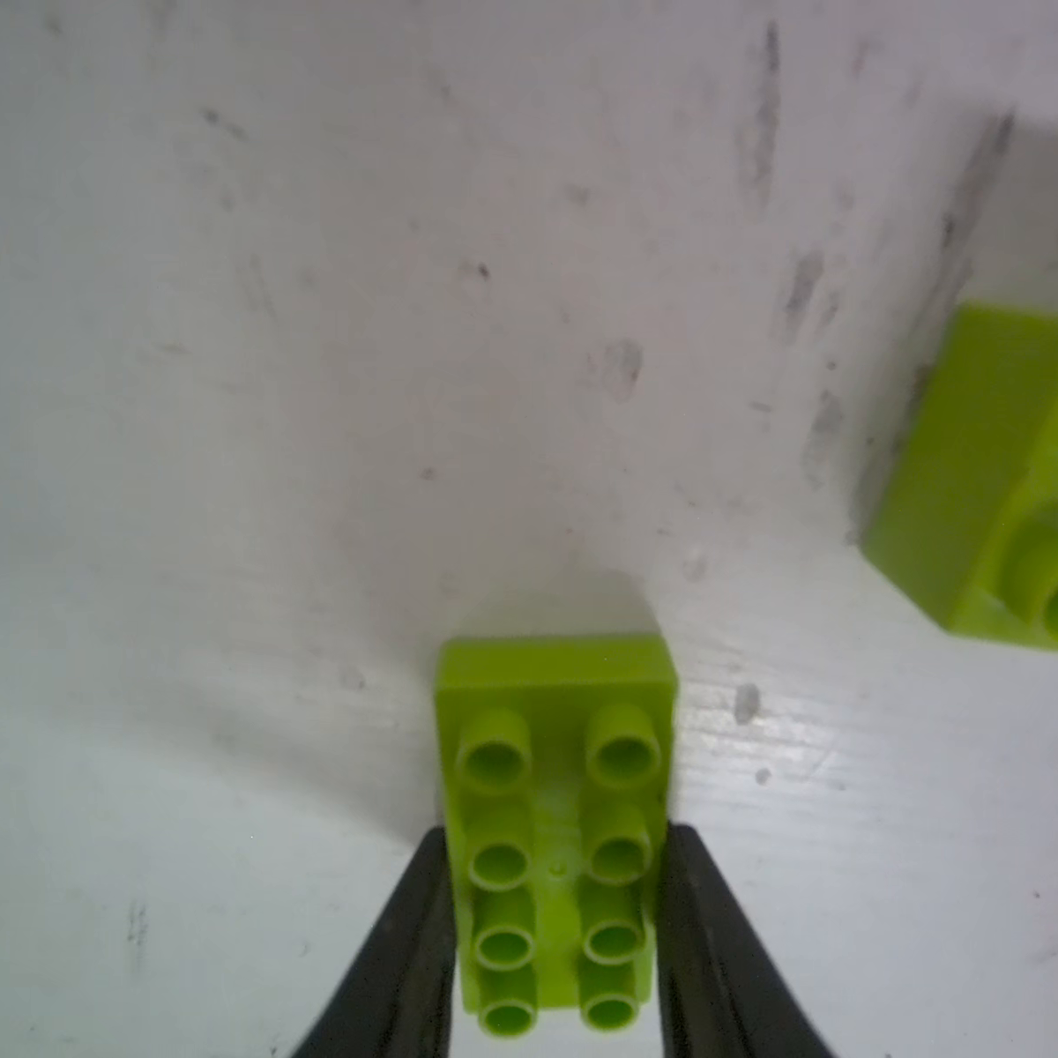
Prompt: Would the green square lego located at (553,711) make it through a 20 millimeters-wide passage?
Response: No.

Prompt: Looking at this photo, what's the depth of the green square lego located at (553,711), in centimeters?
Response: ~7.7 centimeters.

